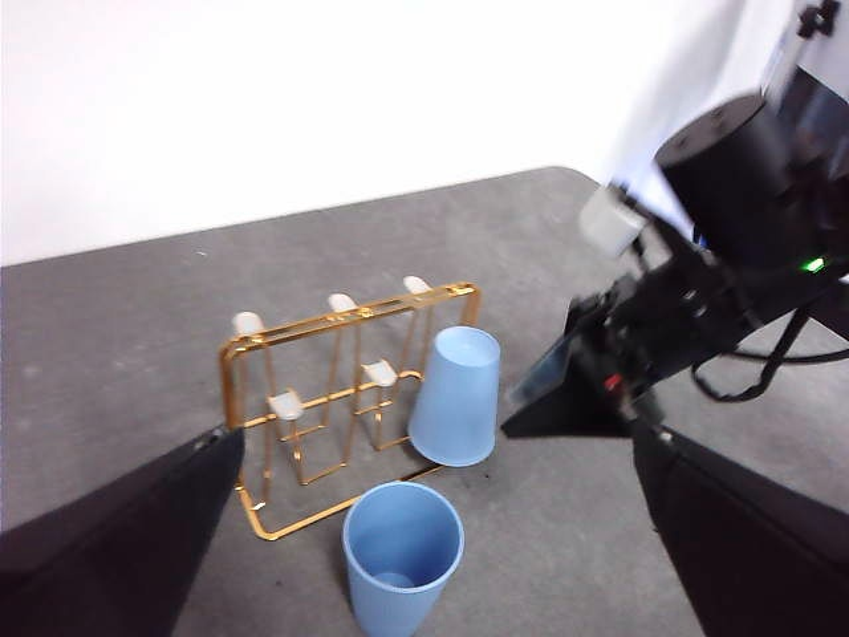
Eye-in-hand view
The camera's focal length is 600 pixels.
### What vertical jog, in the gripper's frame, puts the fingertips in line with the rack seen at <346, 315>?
9.7 centimeters down

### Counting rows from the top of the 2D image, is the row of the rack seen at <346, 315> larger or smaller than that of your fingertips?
smaller

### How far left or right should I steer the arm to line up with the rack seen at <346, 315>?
7.2 centimeters to the left

